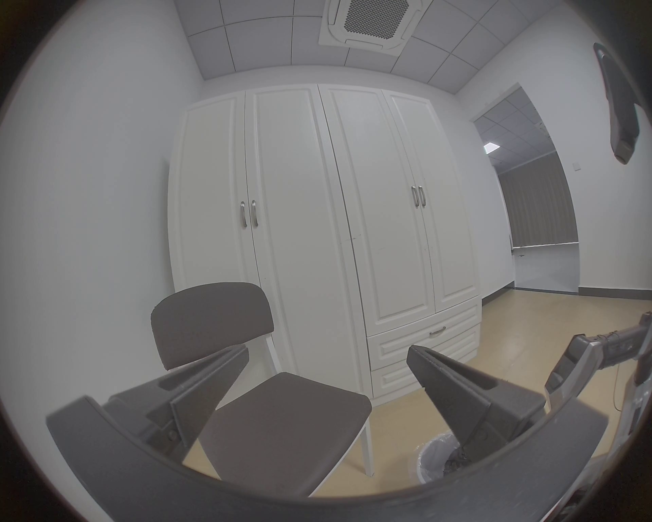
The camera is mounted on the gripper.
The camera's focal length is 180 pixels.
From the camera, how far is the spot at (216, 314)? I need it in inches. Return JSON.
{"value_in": 18.2}
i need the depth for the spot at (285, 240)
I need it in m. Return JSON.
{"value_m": 0.693}
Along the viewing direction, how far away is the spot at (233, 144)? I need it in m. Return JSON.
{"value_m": 0.659}
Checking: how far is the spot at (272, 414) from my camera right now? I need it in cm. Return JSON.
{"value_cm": 36.3}
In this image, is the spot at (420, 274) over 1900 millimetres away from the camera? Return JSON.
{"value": false}
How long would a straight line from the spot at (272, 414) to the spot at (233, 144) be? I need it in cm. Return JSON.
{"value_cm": 102.6}
